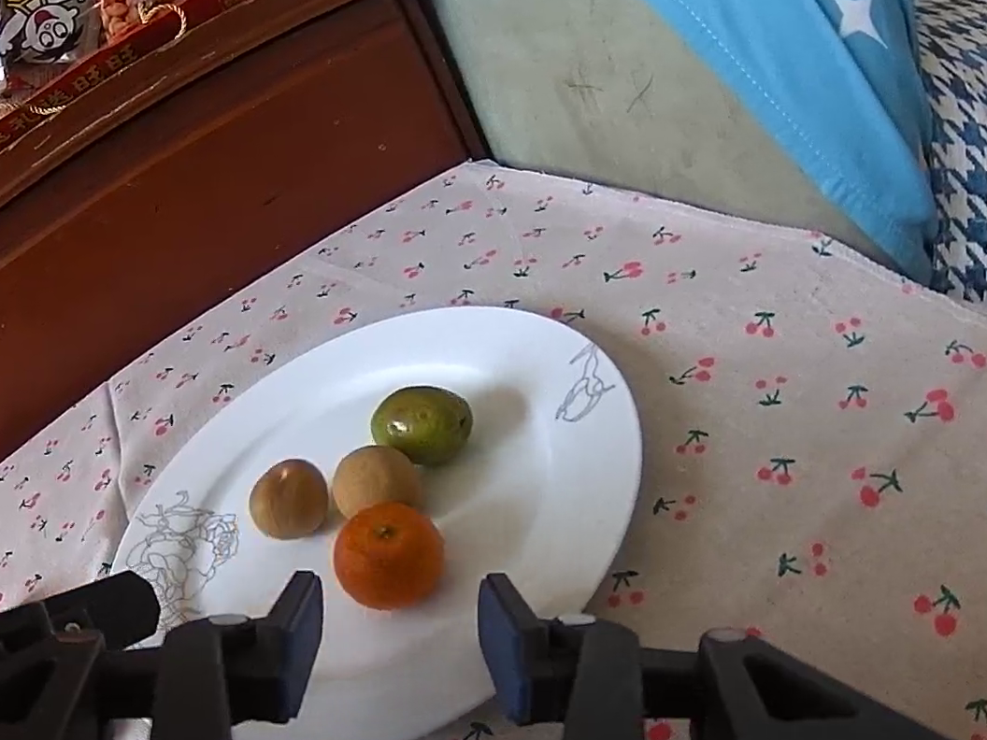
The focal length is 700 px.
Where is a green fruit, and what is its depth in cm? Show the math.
Position in the image: (422, 423)
Edges: (382, 401), (466, 445)
Size in the image = √((466 - 382)² + (445 - 401)²) = 95 px
Physical size ≈ 3.2 cm
Distance from the camera = focal length · physical size / size in the image = 700 · 3.2 / 95 = 23.6 cm
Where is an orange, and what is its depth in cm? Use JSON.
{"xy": [387, 552], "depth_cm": 19.2}
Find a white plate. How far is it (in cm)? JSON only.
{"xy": [534, 377], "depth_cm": 24.9}
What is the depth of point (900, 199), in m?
0.198
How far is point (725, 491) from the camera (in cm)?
18.6
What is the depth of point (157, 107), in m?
0.387
